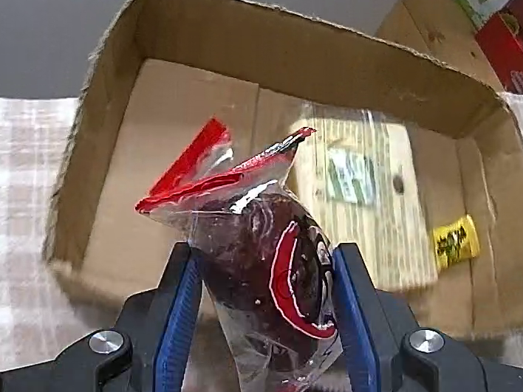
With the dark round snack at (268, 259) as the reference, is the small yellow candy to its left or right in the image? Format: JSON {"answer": "right"}
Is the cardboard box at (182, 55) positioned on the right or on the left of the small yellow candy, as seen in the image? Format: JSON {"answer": "left"}
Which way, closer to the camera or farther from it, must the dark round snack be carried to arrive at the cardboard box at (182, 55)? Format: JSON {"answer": "farther"}
